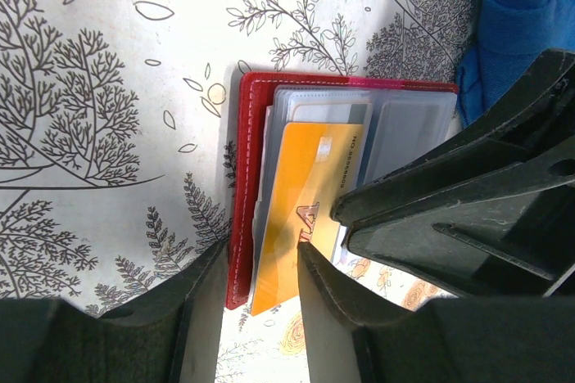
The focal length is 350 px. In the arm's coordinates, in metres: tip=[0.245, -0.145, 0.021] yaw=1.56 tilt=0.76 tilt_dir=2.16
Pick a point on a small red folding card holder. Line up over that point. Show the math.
Small red folding card holder: at (258, 82)
Going straight down, the gripper lands at: (263, 244)
Gap right in the picture ≈ 0.002 m
Gap up in the picture ≈ 0.065 m
Picture right, in the arm's axes = (cos(yaw), sin(yaw)) = (cos(1.56), sin(1.56)) = (0.011, 1.000)
Picture up, in the arm's axes = (-sin(yaw), cos(yaw)) = (-1.000, 0.011)
Move = gap right · picture right + gap up · picture up = 0.002 · (0.011, 1.000) + 0.065 · (-1.000, 0.011) = (-0.065, 0.003) m
New position = tip + move = (0.245, -0.145) + (-0.065, 0.003) = (0.180, -0.142) m
Length of the move = √((-0.065)² + 0.003²) = 0.065 m
Lined up before moving (within 0.02 m)? 0.065 ≥ 0.02, so no
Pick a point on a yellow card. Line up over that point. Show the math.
Yellow card: at (316, 173)
Going straight down, the gripper lands at: (263, 244)
Gap right in the picture ≈ 0.026 m
Gap up in the picture ≈ 0.027 m
Picture right, in the arm's axes = (cos(yaw), sin(yaw)) = (cos(1.56), sin(1.56)) = (0.011, 1.000)
Picture up, in the arm's axes = (-sin(yaw), cos(yaw)) = (-1.000, 0.011)
Move = gap right · picture right + gap up · picture up = 0.026 · (0.011, 1.000) + 0.027 · (-1.000, 0.011) = (-0.027, 0.026) m
New position = tip + move = (0.245, -0.145) + (-0.027, 0.026) = (0.218, -0.119) m
Length of the move = √((-0.027)² + 0.026²) = 0.037 m
Lined up before moving (within 0.02 m)? 0.037 ≥ 0.02, so no
